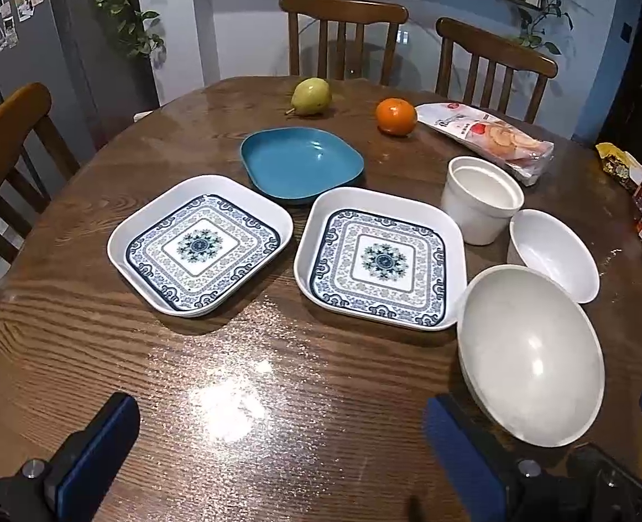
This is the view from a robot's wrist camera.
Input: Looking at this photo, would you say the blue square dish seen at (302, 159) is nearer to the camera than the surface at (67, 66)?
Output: yep
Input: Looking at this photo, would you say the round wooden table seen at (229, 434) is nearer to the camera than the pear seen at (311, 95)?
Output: yep
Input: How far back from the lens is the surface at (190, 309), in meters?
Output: 0.25 m
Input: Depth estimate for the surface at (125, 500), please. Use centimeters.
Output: 16 cm
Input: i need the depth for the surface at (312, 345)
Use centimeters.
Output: 25 cm
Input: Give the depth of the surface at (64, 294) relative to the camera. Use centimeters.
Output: 26 cm
